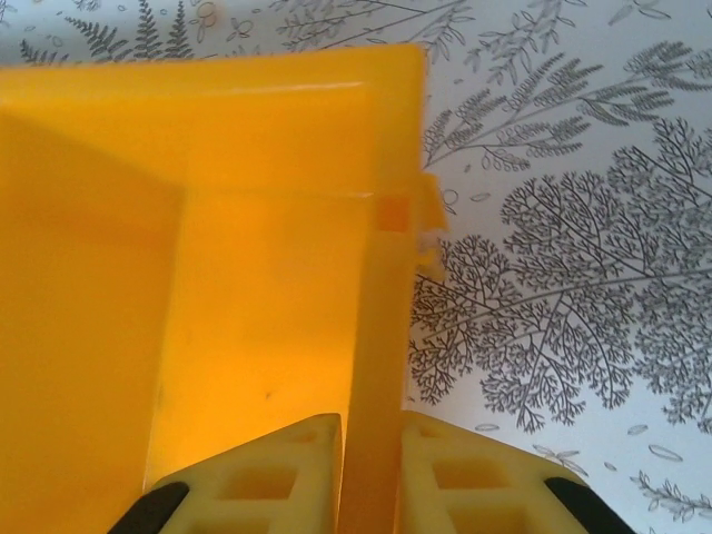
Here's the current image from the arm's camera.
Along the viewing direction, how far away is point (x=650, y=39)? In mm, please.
150 mm from the camera.
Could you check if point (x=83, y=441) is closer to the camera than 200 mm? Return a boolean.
True
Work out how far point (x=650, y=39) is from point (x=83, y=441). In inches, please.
9.4 in or so.
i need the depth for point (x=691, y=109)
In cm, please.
About 14.4 cm.
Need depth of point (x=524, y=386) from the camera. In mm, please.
The depth is 146 mm.
